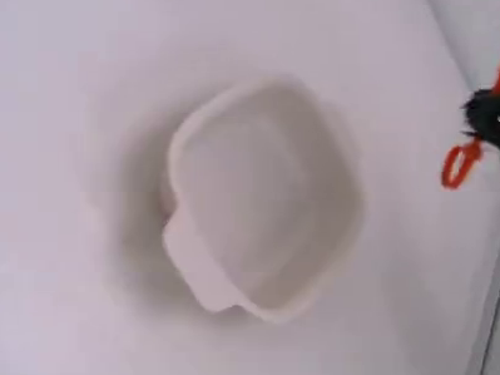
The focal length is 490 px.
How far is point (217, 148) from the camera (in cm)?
36.0
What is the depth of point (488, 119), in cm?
24.8
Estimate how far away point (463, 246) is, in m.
0.65
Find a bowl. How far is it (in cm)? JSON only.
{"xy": [263, 200], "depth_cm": 38.2}
